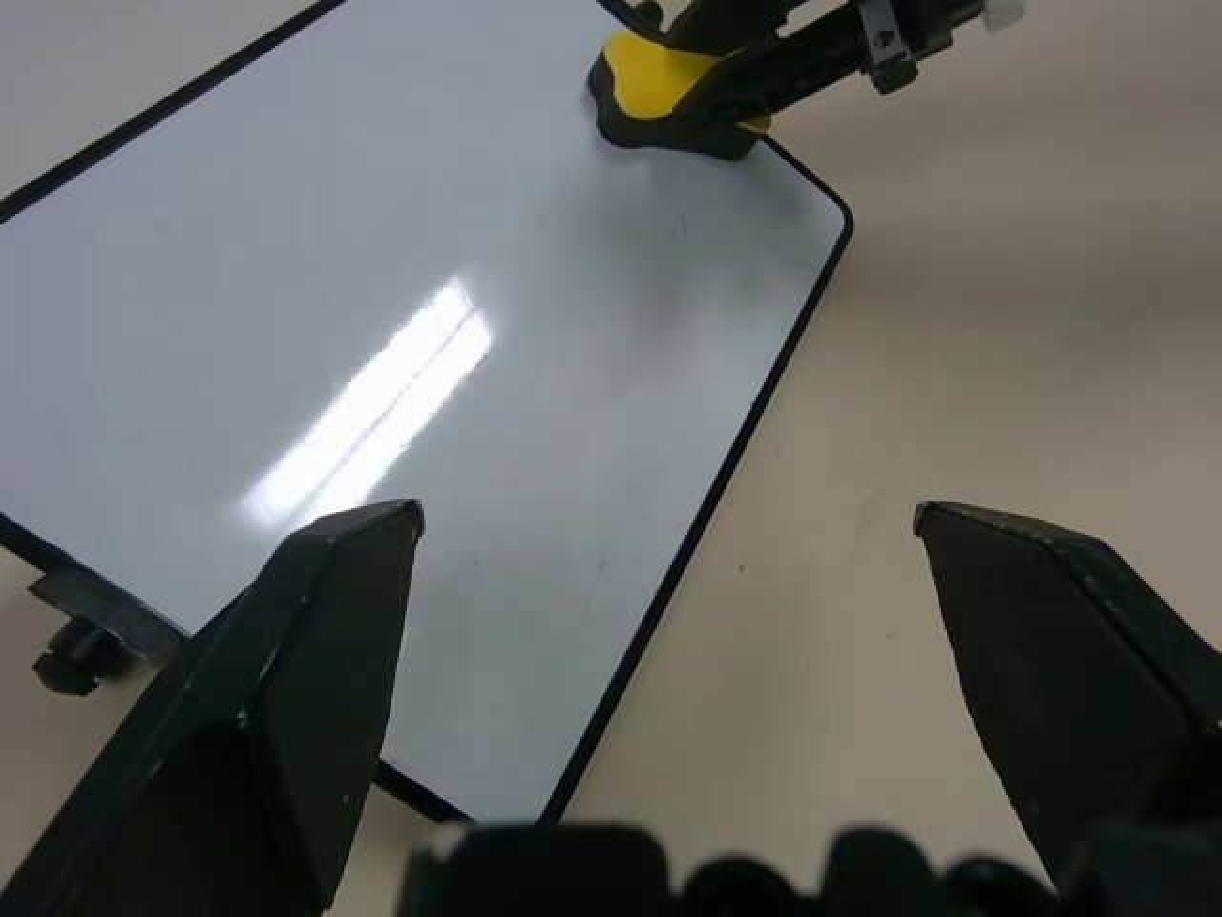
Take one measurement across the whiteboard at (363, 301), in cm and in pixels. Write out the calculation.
Real size ≈ 17.4 cm
Opposite edges: (126, 146), (699, 522)
Size in the image = √((699 − 126)² + (522 − 146)²) = 685 px
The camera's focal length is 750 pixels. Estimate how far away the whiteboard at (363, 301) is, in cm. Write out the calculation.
Distance = focal length × real size / size in the image = 750 × 17.4 / 685 = 19.1 cm
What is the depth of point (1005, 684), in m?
0.082
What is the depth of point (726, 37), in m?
0.265
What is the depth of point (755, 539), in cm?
22.1
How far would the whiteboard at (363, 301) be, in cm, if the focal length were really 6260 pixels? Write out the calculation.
Distance = focal length × real size / size in the image = 6260 × 17.4 / 685 = 159.0 cm
